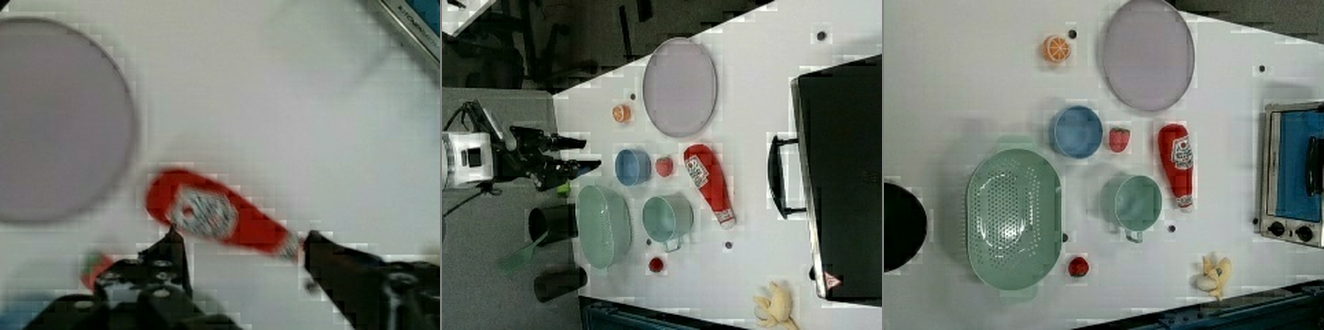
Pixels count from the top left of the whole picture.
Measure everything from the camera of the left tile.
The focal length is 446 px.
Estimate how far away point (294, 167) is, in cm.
55.6
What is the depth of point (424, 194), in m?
0.555
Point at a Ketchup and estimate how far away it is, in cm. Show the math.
Pixel: (219, 219)
Opposite edges: (215, 241), (235, 191)
Apparent size = sqrt((235 - 215)^2 + (241 - 191)^2) = 54 px
True size ≈ 6.2 cm
Distance = focal length * true size / apparent size = 446 * 6.2 / 54 = 51.2 cm
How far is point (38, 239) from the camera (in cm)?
54.9
